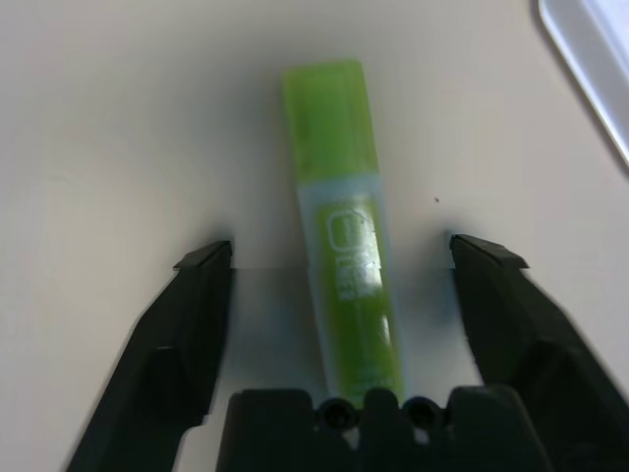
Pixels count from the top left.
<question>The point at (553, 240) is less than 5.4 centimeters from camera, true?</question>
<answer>No</answer>
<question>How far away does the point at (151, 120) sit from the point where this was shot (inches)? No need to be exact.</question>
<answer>5 inches</answer>
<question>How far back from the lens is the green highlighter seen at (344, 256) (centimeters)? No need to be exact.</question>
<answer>11 centimeters</answer>
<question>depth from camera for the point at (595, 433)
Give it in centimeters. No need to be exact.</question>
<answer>6 centimeters</answer>
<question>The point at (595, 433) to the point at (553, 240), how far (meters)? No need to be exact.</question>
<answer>0.07 meters</answer>
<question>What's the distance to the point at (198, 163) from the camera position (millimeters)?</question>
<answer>123 millimeters</answer>
